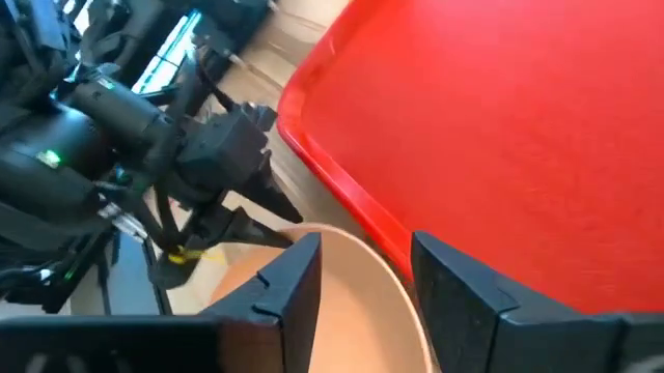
Which is more close to camera, point 403,346 or point 79,191?
A) point 403,346
B) point 79,191
B
What's the depth of point 317,289 in this frame?
A) 5.0 cm
B) 9.4 cm
B
Report the point-to-point distance between point 79,191 and point 316,291.
A) 12.6 cm
B) 18.3 cm
B
Is the distance from the camera to point 103,169 smaller than the distance from the camera to point 316,291?
A) No
B) Yes
A
